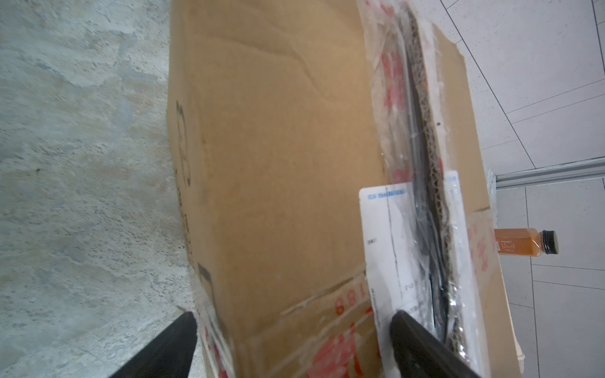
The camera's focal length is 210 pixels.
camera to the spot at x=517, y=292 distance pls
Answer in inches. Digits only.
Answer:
21
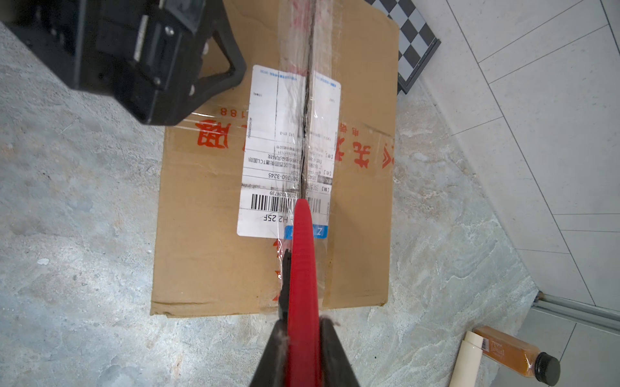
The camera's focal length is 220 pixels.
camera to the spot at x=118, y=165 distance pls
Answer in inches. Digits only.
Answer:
10
